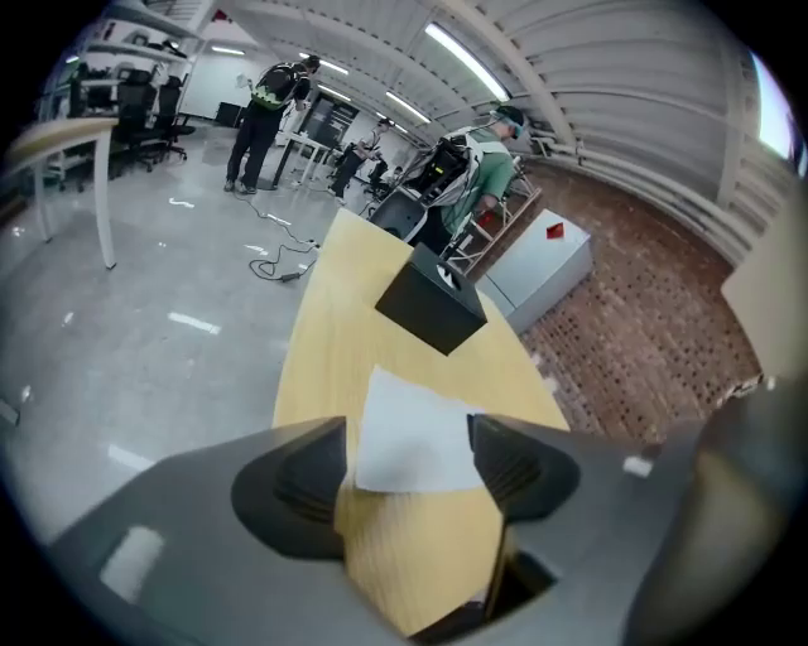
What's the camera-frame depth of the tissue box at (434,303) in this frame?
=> approx. 21.1cm
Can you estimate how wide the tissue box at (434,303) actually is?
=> approx. 11.3cm
